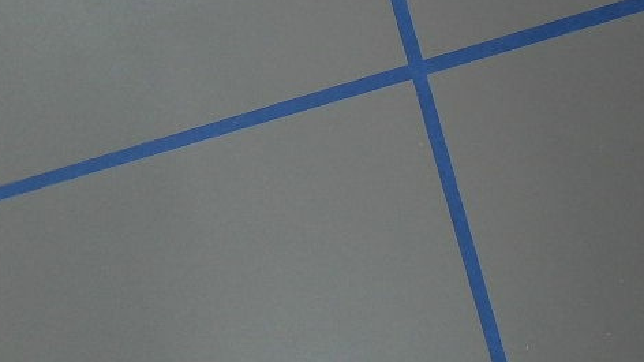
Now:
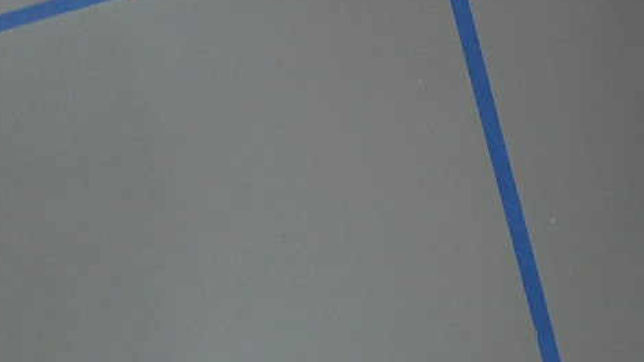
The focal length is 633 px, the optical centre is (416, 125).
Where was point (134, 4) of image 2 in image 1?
[167, 160]
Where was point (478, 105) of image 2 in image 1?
[461, 248]
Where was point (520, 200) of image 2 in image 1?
[501, 330]
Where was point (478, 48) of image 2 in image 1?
[460, 198]
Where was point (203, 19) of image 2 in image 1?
[225, 173]
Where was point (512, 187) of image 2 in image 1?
[493, 319]
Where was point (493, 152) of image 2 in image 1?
[476, 288]
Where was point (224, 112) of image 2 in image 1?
[245, 251]
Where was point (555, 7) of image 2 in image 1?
[528, 163]
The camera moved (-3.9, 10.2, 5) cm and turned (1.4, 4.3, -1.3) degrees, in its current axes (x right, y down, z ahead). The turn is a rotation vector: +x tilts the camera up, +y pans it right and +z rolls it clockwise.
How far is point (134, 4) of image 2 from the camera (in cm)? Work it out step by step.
Same point in image 1: (167, 160)
Lens distortion: small
Corrected for the turn = (167, 160) rotated by (-1.4, -4.3, 1.3) degrees = (109, 171)
Disparity in y = 171 − 4 = 167 px
Pixels from centre = 171 − 125 = 46 px
Depth = (focal length × move down − pixels from centre × move ahead) ÷ disparity = (633 × 10.2 − 46 × 5) ÷ 167 = (6456.6 − 230) ÷ 167 = 6226.6 ÷ 167 = 37.3 cm
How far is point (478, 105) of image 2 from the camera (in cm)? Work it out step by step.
Same point in image 1: (461, 248)
Lens distortion: small
Corrected for the turn = (461, 248) rotated by (-1.4, -4.3, 1.3) degrees = (411, 264)
Disparity in y = 264 − 105 = 159 px
Pixels from centre = 264 − 125 = 139 px
Depth = (focal length × move down − pixels from centre × move ahead) ÷ disparity = (633 × 10.2 − 139 × 5) ÷ 159 = (6456.6 − 695) ÷ 159 = 5761.6 ÷ 159 = 36.2 cm
